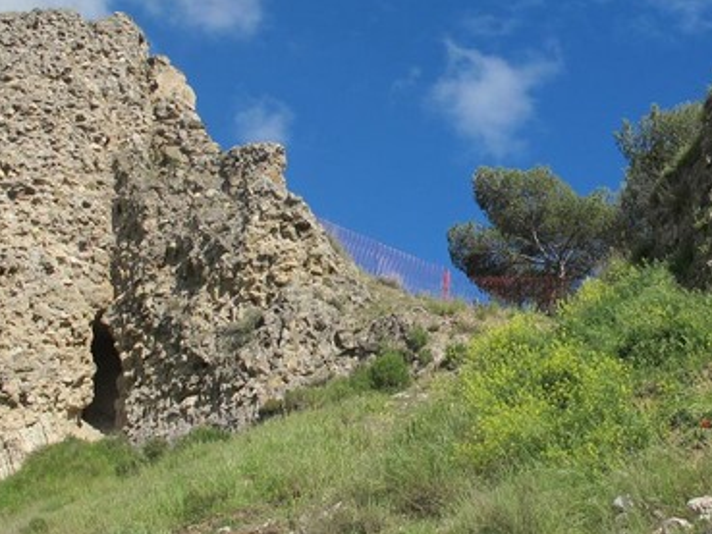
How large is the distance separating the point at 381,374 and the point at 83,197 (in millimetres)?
7073

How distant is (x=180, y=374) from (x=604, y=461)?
960 centimetres

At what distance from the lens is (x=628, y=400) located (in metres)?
9.67

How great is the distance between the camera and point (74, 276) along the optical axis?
18.4m

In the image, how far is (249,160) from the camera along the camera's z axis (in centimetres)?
1804

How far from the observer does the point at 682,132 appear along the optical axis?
24.5 m

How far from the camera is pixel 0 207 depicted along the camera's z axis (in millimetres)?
17981

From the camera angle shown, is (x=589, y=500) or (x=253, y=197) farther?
(x=253, y=197)

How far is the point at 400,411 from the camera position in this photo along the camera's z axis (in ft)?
42.2

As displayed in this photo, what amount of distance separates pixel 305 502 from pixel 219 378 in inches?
239

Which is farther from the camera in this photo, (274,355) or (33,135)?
(33,135)

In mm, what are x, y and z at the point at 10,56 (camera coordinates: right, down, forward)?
(-5964, -3681, 19264)

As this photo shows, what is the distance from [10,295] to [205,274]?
10.1ft

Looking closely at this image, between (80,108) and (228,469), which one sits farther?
(80,108)

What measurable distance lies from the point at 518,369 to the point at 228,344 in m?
6.01

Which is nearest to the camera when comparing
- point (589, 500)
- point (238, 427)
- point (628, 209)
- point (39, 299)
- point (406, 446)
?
point (589, 500)

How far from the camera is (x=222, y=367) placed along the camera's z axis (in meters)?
16.0

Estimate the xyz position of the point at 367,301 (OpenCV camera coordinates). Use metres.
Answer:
(0.20, 0.53, 16.69)

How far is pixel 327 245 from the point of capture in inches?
681

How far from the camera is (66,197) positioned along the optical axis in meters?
18.6

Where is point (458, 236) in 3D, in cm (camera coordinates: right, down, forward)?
(270, -81, 2798)

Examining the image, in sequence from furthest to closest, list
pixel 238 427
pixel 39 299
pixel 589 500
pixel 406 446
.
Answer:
pixel 39 299 → pixel 238 427 → pixel 406 446 → pixel 589 500

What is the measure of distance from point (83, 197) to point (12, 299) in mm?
2233
